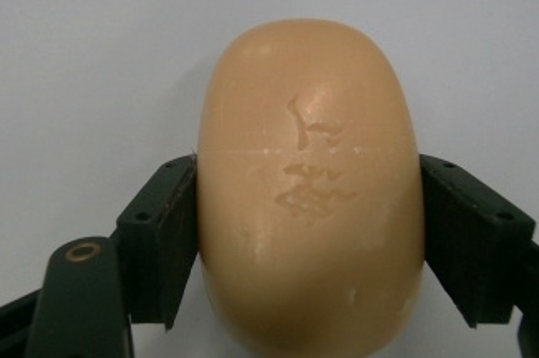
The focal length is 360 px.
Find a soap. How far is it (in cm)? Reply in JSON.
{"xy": [309, 193], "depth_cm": 7.6}
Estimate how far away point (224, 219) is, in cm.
7.8
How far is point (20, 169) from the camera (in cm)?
12.7
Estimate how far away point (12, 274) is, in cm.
11.7
